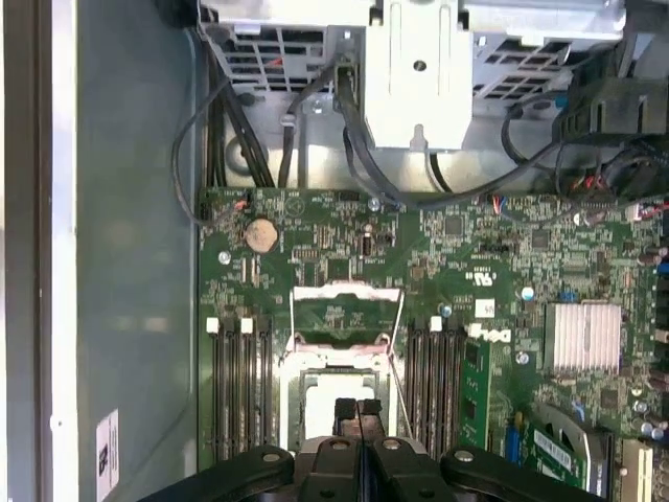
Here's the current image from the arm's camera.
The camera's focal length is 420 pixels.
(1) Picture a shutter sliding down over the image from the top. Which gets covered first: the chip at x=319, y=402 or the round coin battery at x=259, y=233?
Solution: The round coin battery
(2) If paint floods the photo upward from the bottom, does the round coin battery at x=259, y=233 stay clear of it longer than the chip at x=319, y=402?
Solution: Yes
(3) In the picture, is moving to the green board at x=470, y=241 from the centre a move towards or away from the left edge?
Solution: Away from
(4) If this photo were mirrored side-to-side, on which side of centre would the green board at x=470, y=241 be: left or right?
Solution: Left
